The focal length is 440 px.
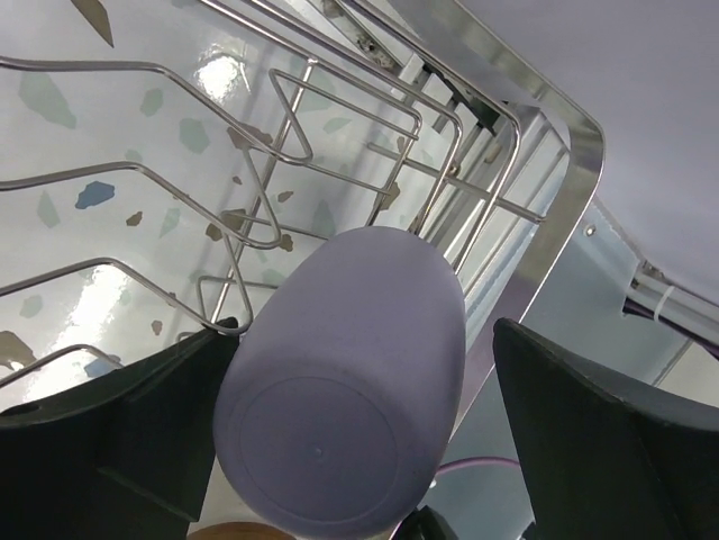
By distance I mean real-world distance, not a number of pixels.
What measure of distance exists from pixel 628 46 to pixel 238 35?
0.16 meters

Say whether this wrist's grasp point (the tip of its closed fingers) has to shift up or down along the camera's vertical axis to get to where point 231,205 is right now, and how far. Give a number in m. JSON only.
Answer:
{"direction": "up", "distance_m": 0.052}

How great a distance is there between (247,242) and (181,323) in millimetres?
54

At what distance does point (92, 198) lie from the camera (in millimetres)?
179

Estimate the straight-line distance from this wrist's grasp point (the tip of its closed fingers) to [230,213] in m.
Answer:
0.10

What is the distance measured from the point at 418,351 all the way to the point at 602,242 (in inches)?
13.98

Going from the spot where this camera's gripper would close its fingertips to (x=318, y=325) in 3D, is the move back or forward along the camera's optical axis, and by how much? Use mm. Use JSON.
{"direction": "back", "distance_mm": 54}

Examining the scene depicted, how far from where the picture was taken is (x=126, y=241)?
194mm

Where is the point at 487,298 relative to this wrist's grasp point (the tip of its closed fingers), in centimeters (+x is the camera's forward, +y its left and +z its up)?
(19.4, -9.3, 0.1)

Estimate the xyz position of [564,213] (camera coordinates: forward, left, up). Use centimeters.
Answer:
(16.4, -7.3, 2.4)

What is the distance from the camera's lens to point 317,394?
88mm

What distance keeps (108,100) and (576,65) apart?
20.2cm

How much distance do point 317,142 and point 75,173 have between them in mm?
104

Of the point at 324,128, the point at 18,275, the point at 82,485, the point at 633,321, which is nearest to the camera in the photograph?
the point at 82,485

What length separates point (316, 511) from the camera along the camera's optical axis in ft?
0.31

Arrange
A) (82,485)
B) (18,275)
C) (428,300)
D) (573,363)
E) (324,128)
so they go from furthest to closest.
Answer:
(324,128) → (18,275) → (428,300) → (573,363) → (82,485)

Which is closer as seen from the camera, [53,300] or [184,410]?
[184,410]

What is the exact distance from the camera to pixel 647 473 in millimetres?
64

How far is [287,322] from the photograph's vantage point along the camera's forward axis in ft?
0.32

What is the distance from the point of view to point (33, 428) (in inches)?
2.46

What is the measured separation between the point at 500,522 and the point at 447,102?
0.59 metres

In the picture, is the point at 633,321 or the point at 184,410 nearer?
the point at 184,410

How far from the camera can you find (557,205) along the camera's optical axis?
0.547ft

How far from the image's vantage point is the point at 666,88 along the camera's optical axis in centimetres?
18.2

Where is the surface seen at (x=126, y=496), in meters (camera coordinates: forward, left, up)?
(0.084, 0.047, -0.042)

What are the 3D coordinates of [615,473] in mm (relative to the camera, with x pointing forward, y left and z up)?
(73, -41, -33)

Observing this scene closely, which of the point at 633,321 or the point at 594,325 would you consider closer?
the point at 594,325
